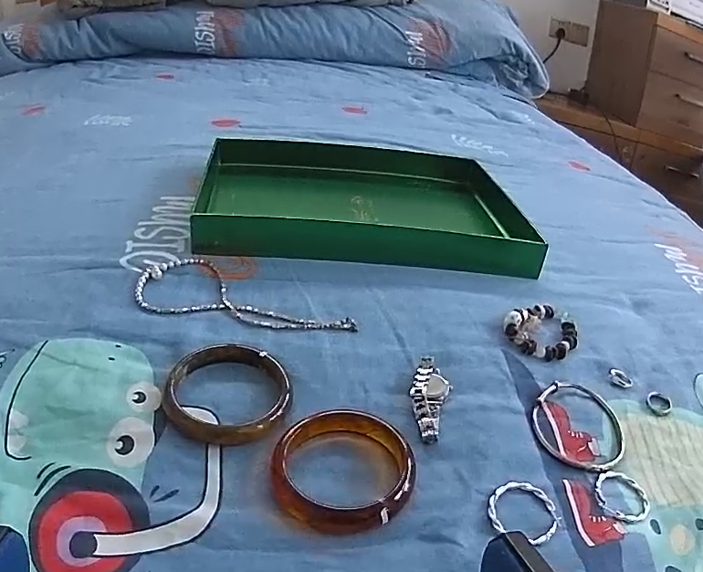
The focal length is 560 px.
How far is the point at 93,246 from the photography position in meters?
0.440

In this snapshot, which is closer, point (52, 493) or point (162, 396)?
point (52, 493)

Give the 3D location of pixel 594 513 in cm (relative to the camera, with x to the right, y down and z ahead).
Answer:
(14.3, 12.1, 28.0)

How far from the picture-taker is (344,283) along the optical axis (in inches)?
17.01

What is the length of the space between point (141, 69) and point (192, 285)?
3.290 ft

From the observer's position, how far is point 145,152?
2.151 ft

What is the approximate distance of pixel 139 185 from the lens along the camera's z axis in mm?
560

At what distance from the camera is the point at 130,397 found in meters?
0.306

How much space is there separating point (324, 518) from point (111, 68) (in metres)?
1.268

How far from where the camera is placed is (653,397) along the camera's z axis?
37.1 centimetres

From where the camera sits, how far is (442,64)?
145.8cm

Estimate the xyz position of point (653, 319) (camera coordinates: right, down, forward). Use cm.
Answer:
(28.1, 2.0, 46.8)

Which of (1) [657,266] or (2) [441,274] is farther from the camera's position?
(1) [657,266]

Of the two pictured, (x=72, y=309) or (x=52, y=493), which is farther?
(x=72, y=309)

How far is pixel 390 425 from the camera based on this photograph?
0.306 metres

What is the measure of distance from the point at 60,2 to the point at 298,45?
2.116 ft

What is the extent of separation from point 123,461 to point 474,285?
305mm

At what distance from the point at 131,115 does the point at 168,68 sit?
0.451 metres

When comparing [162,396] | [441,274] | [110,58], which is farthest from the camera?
[110,58]

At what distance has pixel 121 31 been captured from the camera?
128.5 cm

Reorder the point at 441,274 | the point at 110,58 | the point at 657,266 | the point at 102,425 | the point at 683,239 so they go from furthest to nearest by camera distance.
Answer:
the point at 110,58 → the point at 683,239 → the point at 657,266 → the point at 441,274 → the point at 102,425

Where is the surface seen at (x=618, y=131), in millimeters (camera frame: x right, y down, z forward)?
(924, -548, 1730)

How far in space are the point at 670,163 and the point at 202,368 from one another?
6.589 ft
